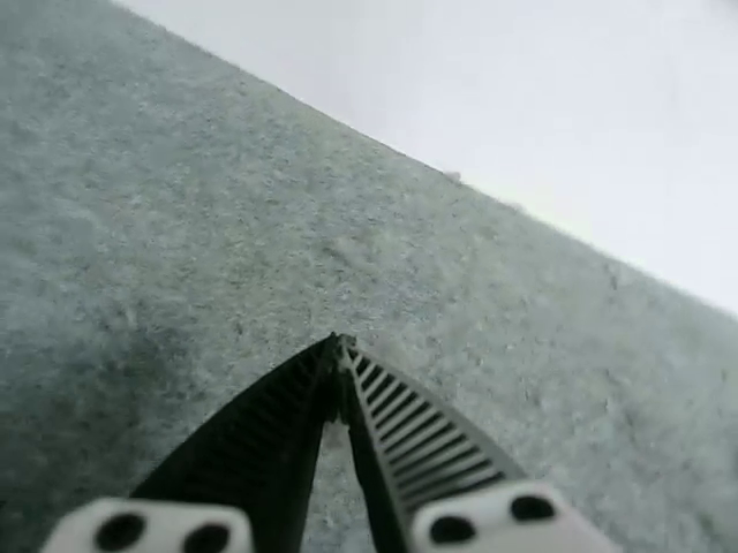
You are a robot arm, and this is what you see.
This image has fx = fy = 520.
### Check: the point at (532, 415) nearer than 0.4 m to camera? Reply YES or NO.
YES

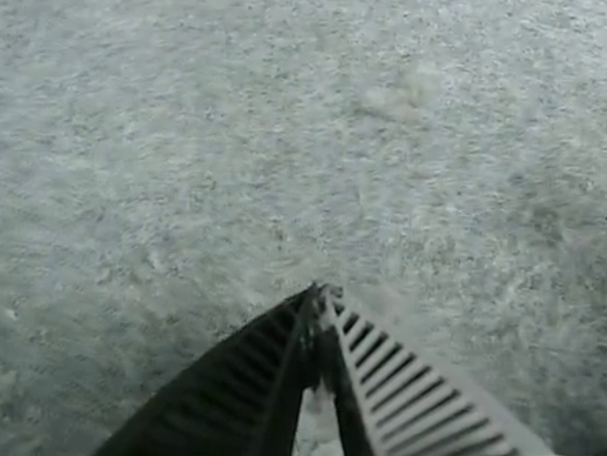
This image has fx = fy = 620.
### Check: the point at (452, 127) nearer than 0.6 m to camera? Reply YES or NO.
YES

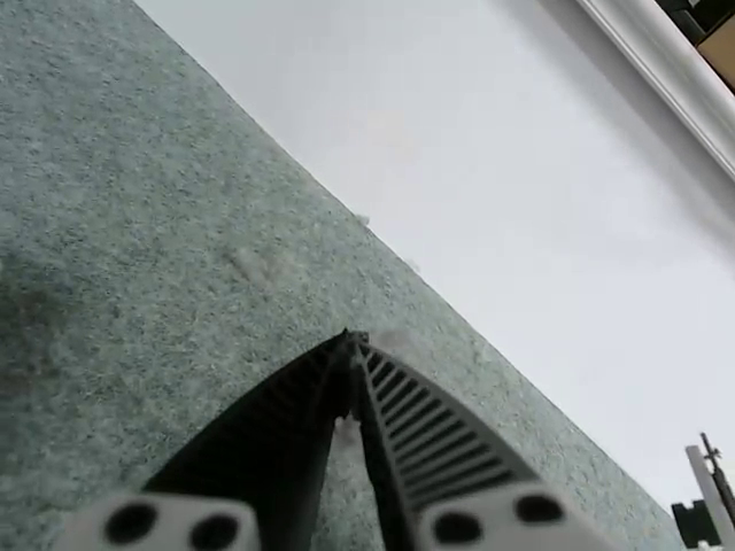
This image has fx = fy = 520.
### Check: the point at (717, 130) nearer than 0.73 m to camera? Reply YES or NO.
YES

